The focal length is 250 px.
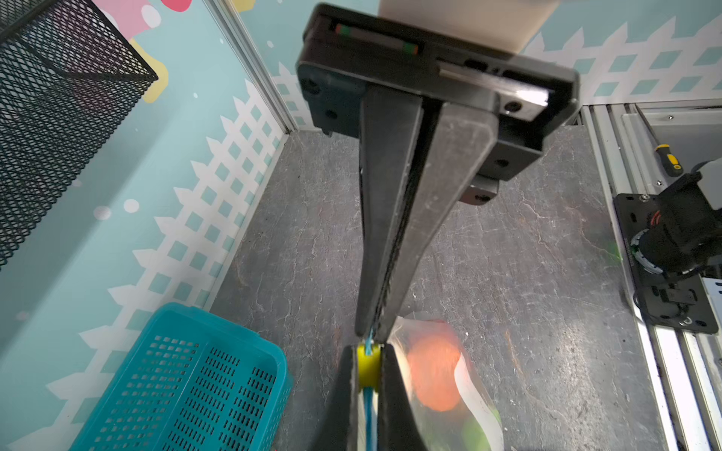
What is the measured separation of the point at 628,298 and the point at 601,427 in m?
0.17

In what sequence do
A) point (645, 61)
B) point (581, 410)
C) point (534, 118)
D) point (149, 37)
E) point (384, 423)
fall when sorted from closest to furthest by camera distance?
point (384, 423) < point (534, 118) < point (581, 410) < point (149, 37) < point (645, 61)

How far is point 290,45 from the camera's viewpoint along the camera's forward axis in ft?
1.85

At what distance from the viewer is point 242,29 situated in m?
0.55

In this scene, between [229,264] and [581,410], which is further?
[229,264]

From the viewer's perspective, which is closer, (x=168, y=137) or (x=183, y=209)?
(x=168, y=137)

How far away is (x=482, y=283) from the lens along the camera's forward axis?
1.374 feet

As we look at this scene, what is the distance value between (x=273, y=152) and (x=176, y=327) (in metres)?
0.46

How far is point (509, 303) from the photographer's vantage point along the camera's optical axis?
0.40 meters

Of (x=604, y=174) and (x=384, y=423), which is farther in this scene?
(x=604, y=174)

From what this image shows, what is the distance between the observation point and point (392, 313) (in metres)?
0.09

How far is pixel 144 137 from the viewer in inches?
16.61

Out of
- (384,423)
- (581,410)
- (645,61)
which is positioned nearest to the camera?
(384,423)

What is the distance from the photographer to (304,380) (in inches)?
16.14

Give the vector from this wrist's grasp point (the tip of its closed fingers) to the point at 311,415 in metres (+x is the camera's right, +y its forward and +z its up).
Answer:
(-0.082, 0.291, -0.231)

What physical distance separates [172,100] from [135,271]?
0.29 metres

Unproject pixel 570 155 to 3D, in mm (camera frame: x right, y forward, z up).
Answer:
(399, 491, 113)

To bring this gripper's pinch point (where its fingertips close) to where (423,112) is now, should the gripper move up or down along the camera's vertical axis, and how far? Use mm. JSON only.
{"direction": "up", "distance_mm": 84}

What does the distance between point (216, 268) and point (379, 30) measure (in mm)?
612

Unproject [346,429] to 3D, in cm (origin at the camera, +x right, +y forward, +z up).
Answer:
(-0.5, 6.3, -4.9)

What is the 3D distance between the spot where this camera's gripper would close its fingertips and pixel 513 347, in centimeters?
37.2

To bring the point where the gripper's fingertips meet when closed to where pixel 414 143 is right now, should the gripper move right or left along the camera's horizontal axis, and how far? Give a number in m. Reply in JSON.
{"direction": "right", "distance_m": 0.017}

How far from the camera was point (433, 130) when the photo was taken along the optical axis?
8.4 cm

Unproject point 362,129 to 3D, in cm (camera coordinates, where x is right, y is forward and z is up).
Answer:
(-0.1, 8.6, 2.8)

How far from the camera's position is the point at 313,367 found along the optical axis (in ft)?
1.37

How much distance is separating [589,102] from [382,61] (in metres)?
0.66

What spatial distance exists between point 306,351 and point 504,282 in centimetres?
34.7
